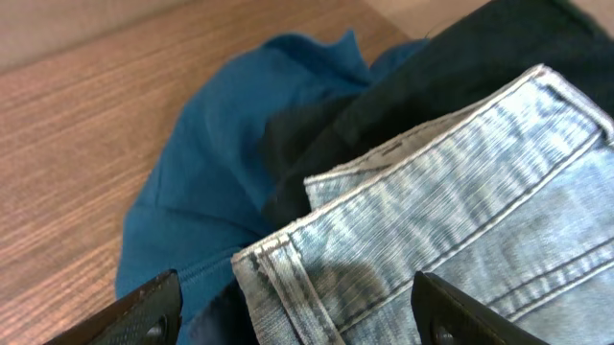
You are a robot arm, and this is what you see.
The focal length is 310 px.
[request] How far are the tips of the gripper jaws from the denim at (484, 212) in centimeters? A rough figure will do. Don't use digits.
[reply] Eight centimetres.
